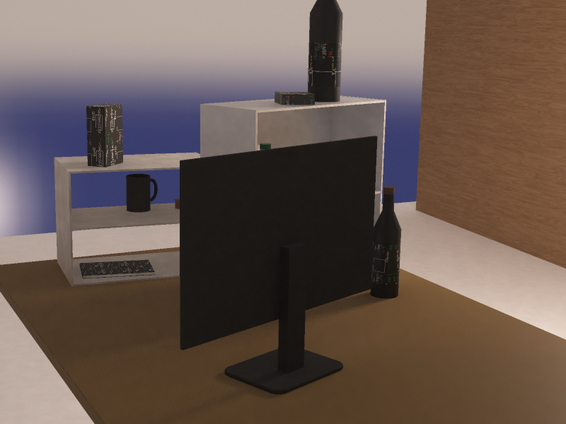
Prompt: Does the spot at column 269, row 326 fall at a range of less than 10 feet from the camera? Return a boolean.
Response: true

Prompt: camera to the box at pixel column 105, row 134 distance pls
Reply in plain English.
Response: 8.3 feet or so.

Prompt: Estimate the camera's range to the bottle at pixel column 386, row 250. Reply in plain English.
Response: Looks like 8.0 feet.

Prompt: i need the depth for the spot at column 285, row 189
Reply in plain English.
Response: 6.1 feet or so.

